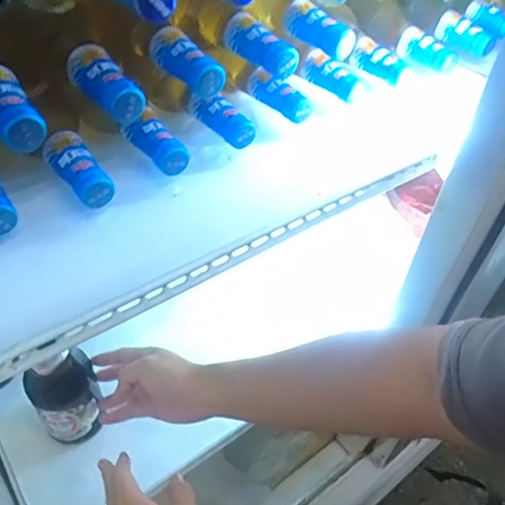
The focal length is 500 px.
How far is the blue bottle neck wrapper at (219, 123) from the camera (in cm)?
46.8
